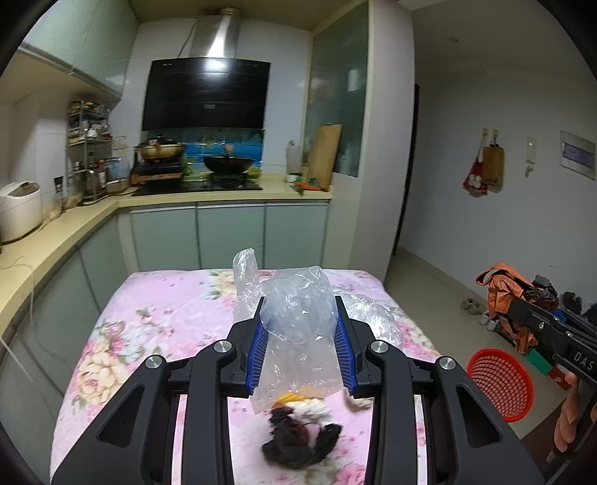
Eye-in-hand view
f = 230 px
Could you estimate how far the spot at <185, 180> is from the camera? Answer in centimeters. 135.3 centimeters.
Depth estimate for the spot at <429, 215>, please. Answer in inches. That's 84.4 inches.
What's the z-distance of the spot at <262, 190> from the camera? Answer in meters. I'd estimate 1.236 meters.
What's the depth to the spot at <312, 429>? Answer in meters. Depth: 0.225 meters.
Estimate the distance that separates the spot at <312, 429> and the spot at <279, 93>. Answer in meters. It's about 1.848 meters.
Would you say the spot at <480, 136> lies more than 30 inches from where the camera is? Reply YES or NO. YES
